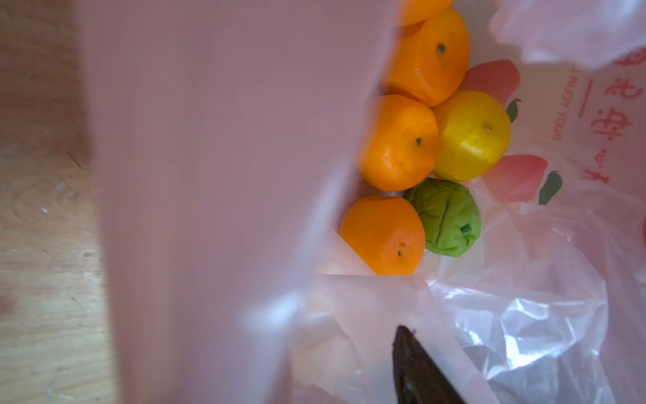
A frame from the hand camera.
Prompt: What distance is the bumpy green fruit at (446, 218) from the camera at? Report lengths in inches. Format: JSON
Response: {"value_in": 9.8}

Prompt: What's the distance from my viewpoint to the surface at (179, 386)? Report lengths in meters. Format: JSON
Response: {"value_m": 0.182}

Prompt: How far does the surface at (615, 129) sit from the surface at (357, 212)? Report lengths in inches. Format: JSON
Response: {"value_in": 7.4}

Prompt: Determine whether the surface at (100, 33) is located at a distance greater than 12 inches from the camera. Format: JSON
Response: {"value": false}

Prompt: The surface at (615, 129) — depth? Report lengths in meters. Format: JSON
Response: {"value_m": 0.196}

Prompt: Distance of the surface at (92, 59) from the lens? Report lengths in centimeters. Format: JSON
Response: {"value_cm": 12.7}

